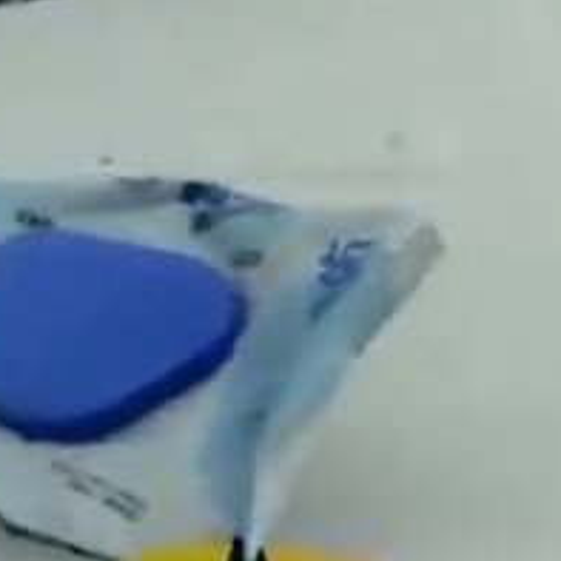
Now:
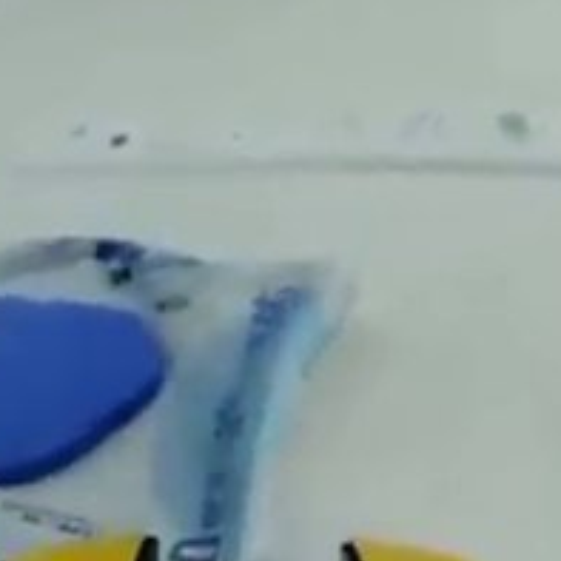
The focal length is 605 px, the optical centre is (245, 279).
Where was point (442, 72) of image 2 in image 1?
[352, 103]
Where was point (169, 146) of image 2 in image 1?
[146, 166]
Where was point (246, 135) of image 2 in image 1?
[203, 157]
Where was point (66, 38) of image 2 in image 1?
[51, 74]
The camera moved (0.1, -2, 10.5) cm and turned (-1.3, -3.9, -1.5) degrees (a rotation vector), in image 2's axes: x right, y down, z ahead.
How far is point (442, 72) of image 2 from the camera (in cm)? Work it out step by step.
Match in image 1: (352, 103)
Lens distortion: too large to triangulate
Estimated depth: about 30.7 cm
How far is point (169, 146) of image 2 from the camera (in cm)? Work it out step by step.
Match in image 1: (146, 166)
Lens distortion: small
Corrected for the turn = (146, 166) rotated by (1.3, 3.9, 1.5) degrees = (191, 151)
Disparity in x = 191 - 169 = 22 px
Pixels from centre = 191 - 245 = -54 px
Depth = (focal length * move right - pixels from centre * move ahead) / disparity = (605 * 0.1 - (-54) * 10.5) / 22 = (60.5 - (-567)) / 22 = 627.5 / 22 = 28.5 cm
